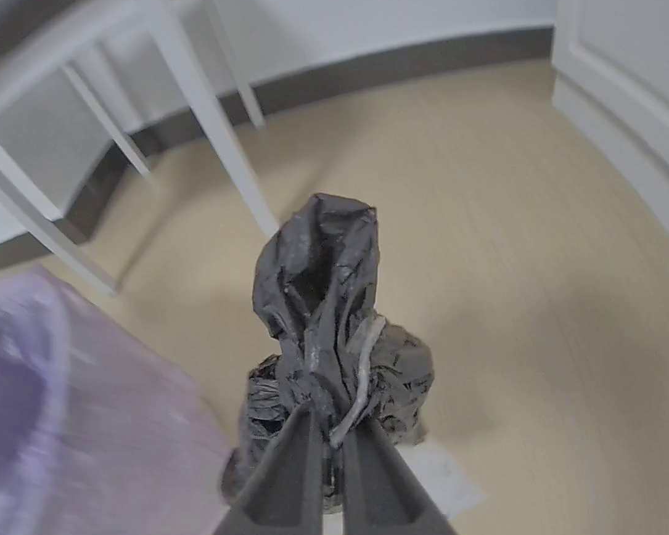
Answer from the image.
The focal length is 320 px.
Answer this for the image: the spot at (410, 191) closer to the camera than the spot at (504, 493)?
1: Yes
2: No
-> 2: No
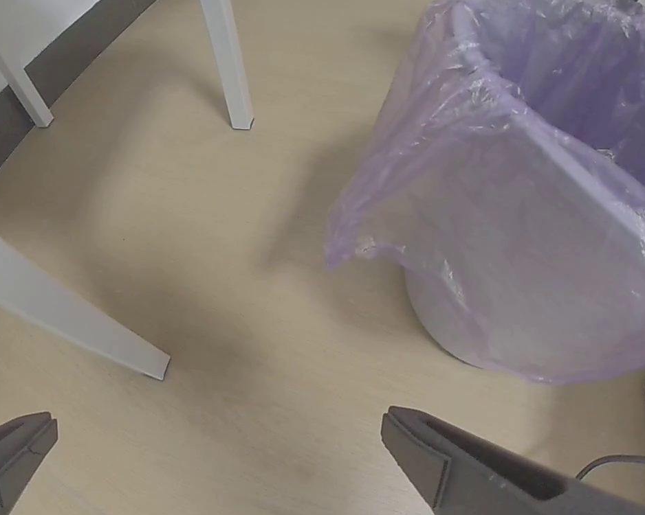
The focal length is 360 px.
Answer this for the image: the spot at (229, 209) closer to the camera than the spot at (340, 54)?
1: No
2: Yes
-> 2: Yes
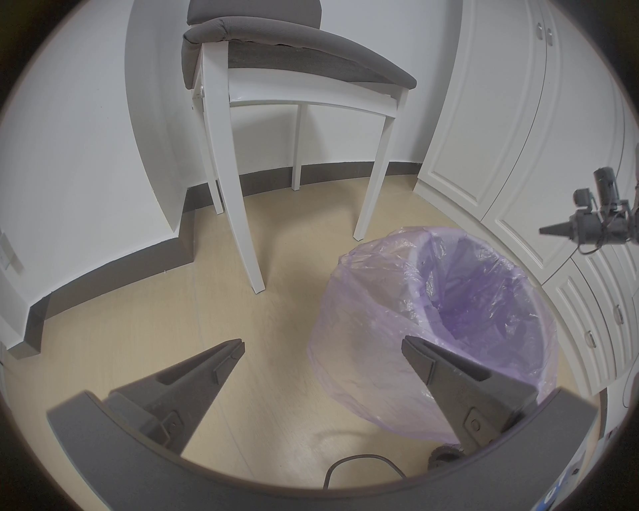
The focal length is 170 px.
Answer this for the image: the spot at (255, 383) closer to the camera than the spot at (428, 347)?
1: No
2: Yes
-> 1: No
